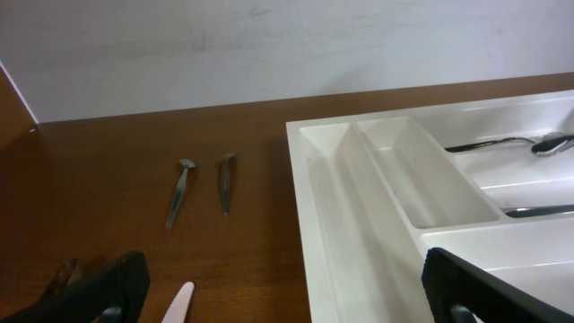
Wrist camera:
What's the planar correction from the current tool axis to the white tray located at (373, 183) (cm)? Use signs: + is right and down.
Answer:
+9.7, +9.4
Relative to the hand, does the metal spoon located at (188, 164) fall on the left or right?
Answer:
left
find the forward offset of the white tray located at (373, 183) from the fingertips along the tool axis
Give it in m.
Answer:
0.215
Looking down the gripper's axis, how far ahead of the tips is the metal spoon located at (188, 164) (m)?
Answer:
0.315
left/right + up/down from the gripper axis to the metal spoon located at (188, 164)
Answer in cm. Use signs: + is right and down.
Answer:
-14.7, +12.1
